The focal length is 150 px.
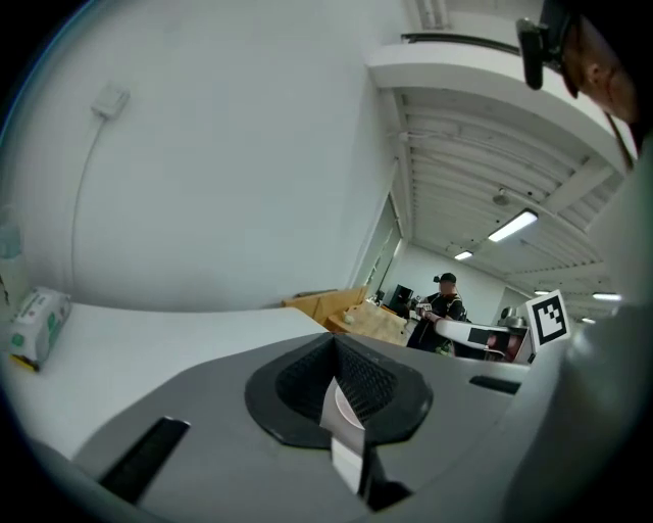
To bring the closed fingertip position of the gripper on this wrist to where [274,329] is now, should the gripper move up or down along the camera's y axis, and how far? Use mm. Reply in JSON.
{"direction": "down", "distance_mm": 196}

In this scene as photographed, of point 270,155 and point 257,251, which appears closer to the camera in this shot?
point 270,155

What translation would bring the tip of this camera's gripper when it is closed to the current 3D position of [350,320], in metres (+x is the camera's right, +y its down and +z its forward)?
(0.197, 0.557, 1.371)

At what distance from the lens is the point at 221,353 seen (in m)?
0.306

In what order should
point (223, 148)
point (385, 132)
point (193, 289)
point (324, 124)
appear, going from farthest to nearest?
point (385, 132) > point (324, 124) > point (193, 289) > point (223, 148)

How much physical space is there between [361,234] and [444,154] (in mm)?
1443

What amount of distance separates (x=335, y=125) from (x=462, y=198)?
241.2cm

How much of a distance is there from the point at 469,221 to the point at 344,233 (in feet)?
9.281

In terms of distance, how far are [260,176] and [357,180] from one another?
0.836m

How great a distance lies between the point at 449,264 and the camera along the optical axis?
164.48 inches

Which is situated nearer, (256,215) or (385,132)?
(256,215)

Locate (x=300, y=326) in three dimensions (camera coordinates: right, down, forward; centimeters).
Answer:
(-12.0, 27.1, 58.9)

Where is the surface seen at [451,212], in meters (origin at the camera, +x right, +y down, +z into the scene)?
(2.355, -0.907, 2.466)

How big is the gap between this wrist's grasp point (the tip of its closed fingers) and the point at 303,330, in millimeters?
522

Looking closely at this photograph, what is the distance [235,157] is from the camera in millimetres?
430

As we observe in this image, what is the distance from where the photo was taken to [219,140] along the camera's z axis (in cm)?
36.2

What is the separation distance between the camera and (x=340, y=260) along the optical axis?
1405 millimetres

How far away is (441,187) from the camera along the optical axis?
1.983m

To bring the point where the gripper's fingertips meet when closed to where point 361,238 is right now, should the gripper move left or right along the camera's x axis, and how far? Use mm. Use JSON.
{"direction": "right", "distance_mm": 339}

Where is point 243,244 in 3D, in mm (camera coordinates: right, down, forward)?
(-360, -62, 589)

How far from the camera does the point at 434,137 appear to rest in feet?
4.013

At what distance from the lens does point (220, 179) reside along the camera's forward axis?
425 mm

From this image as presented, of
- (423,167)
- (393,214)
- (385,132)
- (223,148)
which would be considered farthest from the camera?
(393,214)

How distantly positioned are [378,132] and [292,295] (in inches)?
59.89

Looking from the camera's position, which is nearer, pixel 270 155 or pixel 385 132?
pixel 270 155

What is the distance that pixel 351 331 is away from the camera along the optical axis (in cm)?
133.4

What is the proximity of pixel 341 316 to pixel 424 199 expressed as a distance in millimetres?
2631
